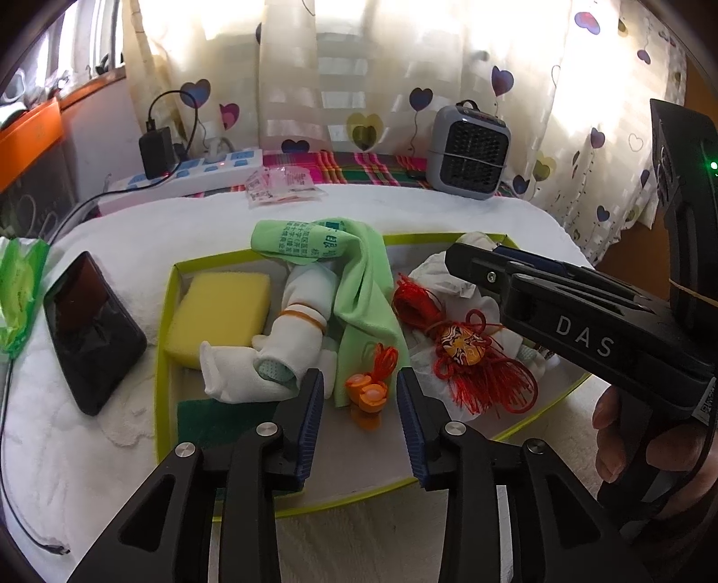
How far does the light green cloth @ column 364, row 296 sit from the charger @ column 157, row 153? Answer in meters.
Around 0.345 m.
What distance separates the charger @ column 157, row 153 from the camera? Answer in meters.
The depth is 0.249 m.
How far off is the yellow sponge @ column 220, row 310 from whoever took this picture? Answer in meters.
Depth: 0.137 m.
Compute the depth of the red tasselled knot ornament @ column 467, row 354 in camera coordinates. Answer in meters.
The red tasselled knot ornament @ column 467, row 354 sits about 0.142 m away.
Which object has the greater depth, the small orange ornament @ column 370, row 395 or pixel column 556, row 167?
I think pixel column 556, row 167.
